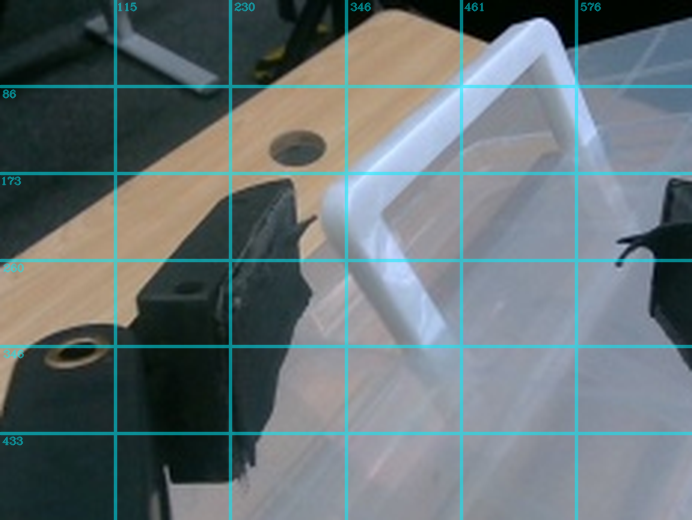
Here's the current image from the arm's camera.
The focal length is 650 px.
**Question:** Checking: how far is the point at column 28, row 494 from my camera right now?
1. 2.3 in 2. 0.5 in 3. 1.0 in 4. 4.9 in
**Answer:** 1

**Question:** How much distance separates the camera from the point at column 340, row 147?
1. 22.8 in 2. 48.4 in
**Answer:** 1

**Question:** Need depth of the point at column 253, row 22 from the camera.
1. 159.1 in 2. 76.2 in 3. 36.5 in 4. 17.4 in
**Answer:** 2

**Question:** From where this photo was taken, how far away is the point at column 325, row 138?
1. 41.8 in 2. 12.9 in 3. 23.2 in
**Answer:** 3

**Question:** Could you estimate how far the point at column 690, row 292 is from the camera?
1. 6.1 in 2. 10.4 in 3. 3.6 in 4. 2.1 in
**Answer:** 3

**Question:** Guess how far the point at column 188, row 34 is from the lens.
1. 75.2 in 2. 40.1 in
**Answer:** 1

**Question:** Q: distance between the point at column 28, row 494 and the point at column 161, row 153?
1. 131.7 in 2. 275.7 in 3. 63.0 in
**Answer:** 3

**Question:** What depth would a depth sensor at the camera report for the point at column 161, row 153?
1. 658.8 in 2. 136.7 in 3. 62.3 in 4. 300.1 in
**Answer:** 3

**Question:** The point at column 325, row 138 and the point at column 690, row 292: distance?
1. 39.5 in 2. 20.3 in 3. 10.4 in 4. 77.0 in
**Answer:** 2

